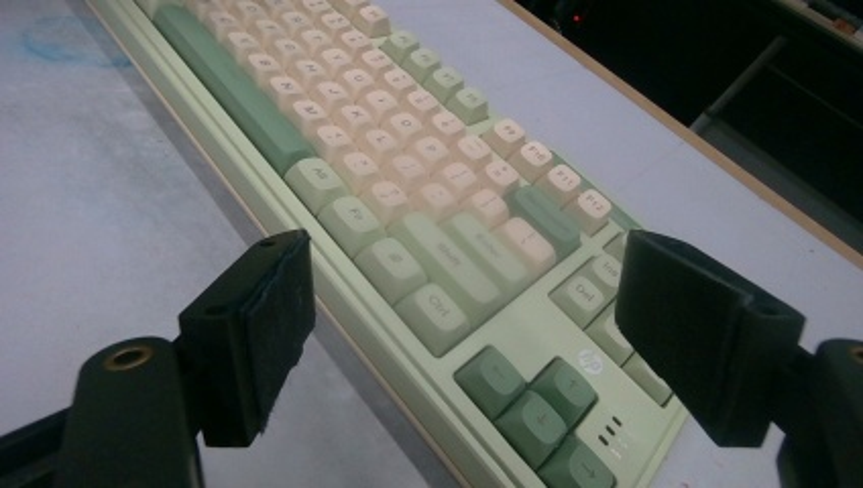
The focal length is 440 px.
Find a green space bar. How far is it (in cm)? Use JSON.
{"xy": [249, 106], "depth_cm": 18.6}
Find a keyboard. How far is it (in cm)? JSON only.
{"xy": [363, 149], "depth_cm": 19.6}
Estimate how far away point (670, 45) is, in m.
1.516
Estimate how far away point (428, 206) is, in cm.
18.2
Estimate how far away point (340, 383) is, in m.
0.153
